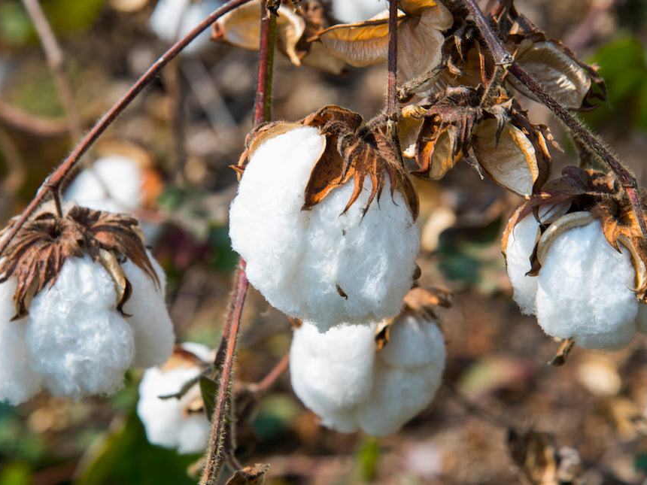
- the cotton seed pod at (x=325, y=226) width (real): 2.9in
